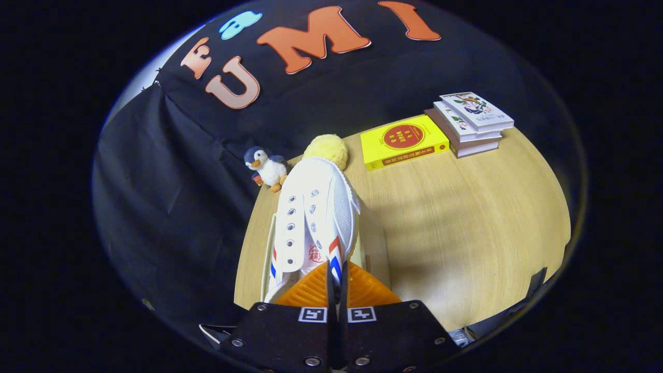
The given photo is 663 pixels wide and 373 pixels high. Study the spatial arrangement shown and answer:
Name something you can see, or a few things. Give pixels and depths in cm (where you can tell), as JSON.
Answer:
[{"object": "white canvas shoe", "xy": [313, 217]}, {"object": "plush penguin", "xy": [267, 168], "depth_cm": 63.6}, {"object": "yellow book", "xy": [404, 141], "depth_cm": 47.5}, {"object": "yellow fluffy ball", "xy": [326, 149], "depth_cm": 51.1}, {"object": "storage box", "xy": [374, 248]}, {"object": "wooden table", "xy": [466, 228], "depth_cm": 28.2}]

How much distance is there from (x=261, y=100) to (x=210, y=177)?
653 mm

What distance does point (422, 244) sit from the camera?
316 mm

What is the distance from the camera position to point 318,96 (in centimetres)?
61.7

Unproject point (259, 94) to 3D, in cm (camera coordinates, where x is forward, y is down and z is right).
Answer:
(60.5, -53.0, -36.3)

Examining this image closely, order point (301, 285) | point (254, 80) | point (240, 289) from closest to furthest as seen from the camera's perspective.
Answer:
point (301, 285) < point (240, 289) < point (254, 80)

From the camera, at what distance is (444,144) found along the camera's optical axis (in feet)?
1.341

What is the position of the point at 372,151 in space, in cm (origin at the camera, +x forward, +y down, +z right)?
(51.5, -15.4, 11.0)

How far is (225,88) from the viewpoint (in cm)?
54.4

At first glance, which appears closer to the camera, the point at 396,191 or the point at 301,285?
the point at 301,285

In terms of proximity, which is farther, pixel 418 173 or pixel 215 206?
pixel 215 206

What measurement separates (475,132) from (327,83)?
0.580m

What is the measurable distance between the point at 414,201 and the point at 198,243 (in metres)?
1.089

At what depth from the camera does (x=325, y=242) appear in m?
0.136

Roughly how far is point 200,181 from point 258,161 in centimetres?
59.3

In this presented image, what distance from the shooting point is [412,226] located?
35.4 centimetres

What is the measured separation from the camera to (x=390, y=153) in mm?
470

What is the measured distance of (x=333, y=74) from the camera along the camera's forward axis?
51.4 cm
